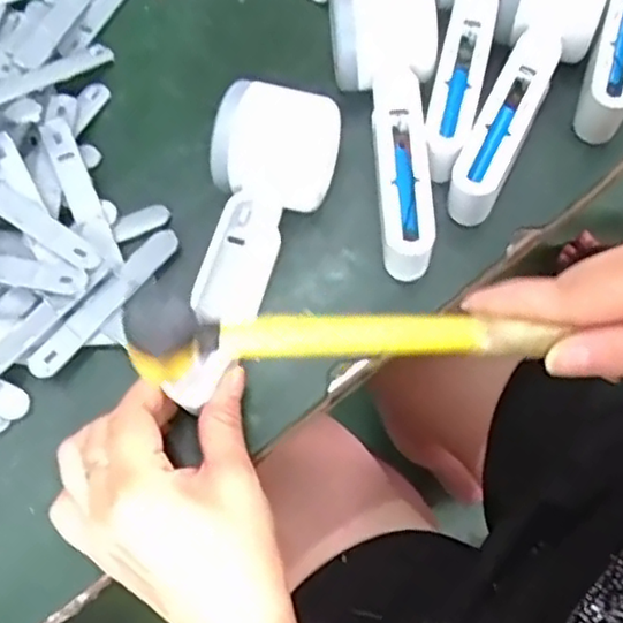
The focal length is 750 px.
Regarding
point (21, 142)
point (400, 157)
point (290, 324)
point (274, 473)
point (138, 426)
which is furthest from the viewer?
point (274, 473)

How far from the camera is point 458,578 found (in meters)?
0.512

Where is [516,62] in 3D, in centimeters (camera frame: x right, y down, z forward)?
(10.8, -13.1, 39.1)

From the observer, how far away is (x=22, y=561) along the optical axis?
1.164ft

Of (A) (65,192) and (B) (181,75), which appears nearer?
(A) (65,192)

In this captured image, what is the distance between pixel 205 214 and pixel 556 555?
0.310m

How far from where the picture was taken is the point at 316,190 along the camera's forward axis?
0.389 metres

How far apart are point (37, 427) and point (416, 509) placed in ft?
0.970

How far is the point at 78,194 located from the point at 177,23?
139mm

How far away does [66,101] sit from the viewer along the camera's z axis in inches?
16.89

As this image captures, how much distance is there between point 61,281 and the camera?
377 mm

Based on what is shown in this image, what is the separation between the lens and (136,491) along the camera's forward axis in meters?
0.301

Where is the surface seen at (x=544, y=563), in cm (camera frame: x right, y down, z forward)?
(15.2, 16.5, 48.7)

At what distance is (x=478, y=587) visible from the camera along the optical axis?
1.664 ft

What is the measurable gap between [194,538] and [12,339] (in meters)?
0.146

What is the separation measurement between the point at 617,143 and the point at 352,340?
23.0 cm

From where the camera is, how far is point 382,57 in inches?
15.32

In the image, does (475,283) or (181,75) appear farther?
(181,75)

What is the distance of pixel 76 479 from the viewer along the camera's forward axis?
12.97 inches

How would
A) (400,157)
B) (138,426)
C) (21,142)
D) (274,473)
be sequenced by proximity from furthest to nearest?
(274,473), (21,142), (400,157), (138,426)

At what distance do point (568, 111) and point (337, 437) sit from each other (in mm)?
274

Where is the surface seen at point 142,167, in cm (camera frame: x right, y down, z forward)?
(-9.6, -8.2, 43.5)

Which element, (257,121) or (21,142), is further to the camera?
(21,142)
